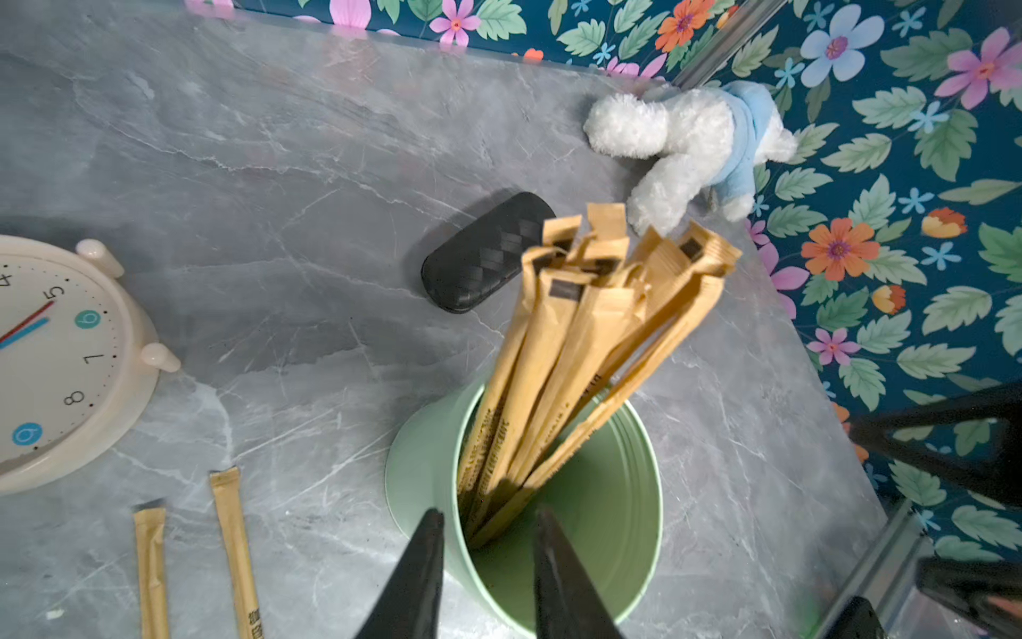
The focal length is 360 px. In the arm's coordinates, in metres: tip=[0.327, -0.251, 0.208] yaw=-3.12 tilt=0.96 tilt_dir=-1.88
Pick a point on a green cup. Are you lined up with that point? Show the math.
Green cup: at (604, 500)
Spot straight below the gripper: (385, 503)
Gap right in the picture ≈ 0.092 m
Gap up in the picture ≈ 0.002 m
Picture right, in the arm's axes = (cos(yaw), sin(yaw)) = (cos(-3.12), sin(-3.12)) = (-1.000, -0.022)
Picture up, in the arm's axes = (-sin(yaw), cos(yaw)) = (0.022, -1.000)
Move = gap right × picture right + gap up × picture up = 0.092 × (-1.000, -0.022) + 0.002 × (0.022, -1.000) = (-0.092, -0.004) m
Goal = tip + move = (0.327, -0.251) + (-0.092, -0.004) = (0.235, -0.255) m
Length of the move = √((-0.092)² + (-0.004)²) = 0.092 m
Lined up (within 0.02 m)? 0.092 ≥ 0.02, so no
